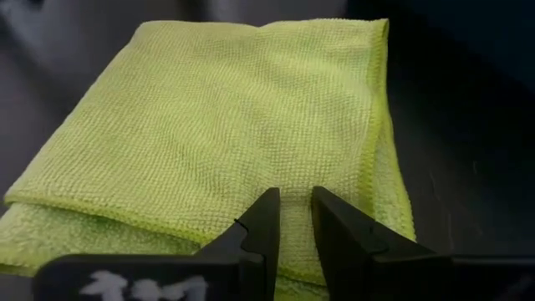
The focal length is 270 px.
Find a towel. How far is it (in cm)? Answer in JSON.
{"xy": [229, 109], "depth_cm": 13.2}
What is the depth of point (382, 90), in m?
0.126
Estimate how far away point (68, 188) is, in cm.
10.5
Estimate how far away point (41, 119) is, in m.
0.156
